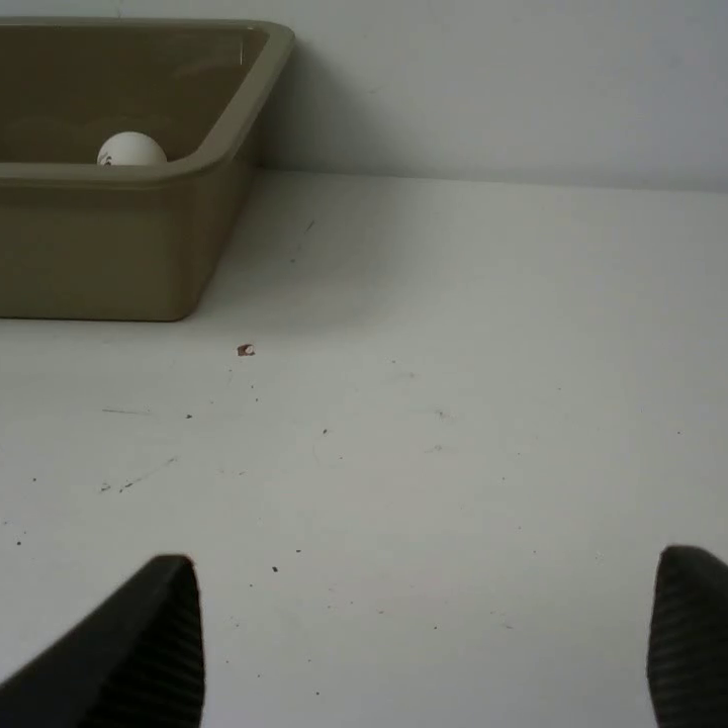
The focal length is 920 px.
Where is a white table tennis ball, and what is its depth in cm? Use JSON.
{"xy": [127, 148], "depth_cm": 53.3}
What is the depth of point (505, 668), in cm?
28.2
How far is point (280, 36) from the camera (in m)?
0.53
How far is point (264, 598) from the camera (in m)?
0.31
